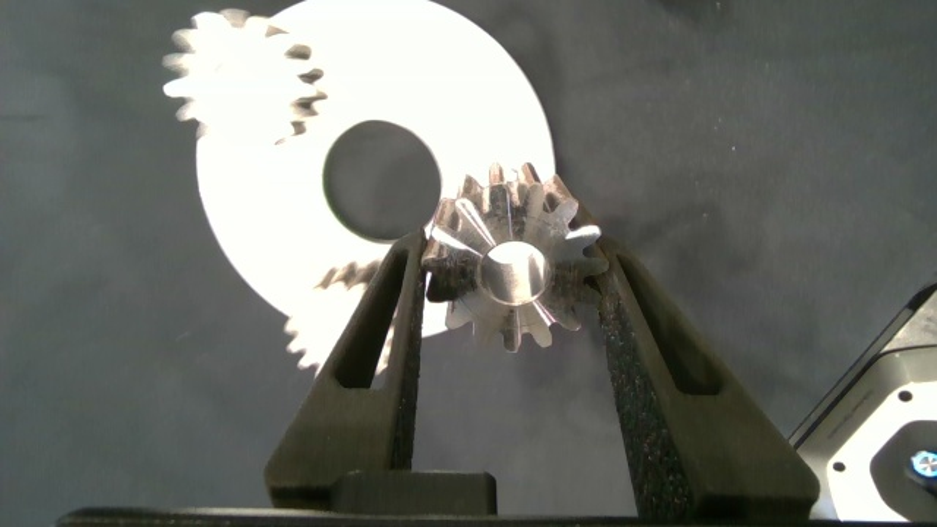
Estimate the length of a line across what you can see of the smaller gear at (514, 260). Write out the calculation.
Physical size ~ 3.9 cm
Edge pixels: (488, 339), (540, 182)
Apparent size = sqrt((540 - 488)**2 + (339 - 182)**2) = 165 px
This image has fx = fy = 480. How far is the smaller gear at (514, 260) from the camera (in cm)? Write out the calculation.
Distance = focal length * physical size / apparent size = 480 * 3.9 / 165 = 11.3 cm
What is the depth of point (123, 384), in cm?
22.1
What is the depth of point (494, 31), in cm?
17.9
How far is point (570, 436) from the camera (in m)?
0.24
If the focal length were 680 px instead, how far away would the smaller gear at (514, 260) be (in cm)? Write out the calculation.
Distance = focal length * physical size / apparent size = 680 * 3.9 / 165 = 16.1 cm
